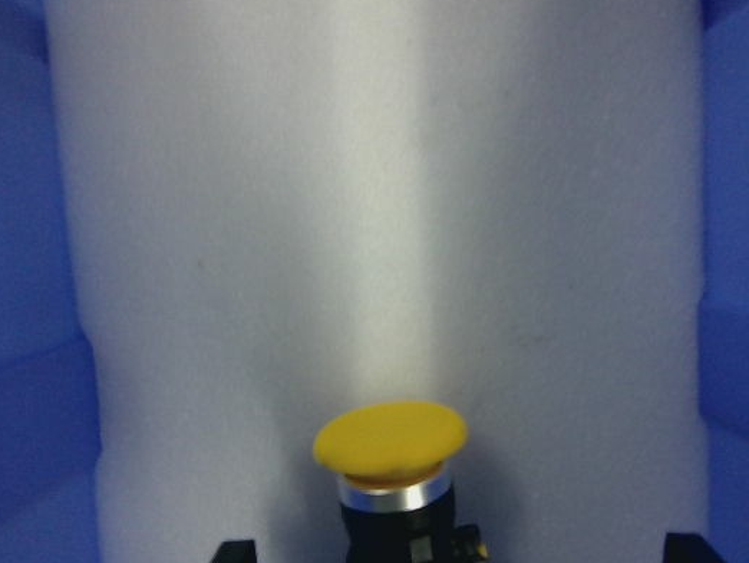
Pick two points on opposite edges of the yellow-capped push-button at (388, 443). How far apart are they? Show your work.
Physical span ≈ 3.9 cm
Edge pixels: (314, 443), (462, 443)
Span in pixels = 462 - 314 = 148 px
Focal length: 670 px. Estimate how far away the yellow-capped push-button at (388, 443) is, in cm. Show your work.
Distance from the camera = focal length * physical span / span in pixels = 670 * 3.9 / 148 = 17.7 cm
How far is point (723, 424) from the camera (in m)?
0.180
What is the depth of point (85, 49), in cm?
17.3
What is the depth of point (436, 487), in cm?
15.9
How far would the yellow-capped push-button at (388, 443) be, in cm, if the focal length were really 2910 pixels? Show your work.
Distance from the camera = focal length * physical span / span in pixels = 2910 * 3.9 / 148 = 76.7 cm
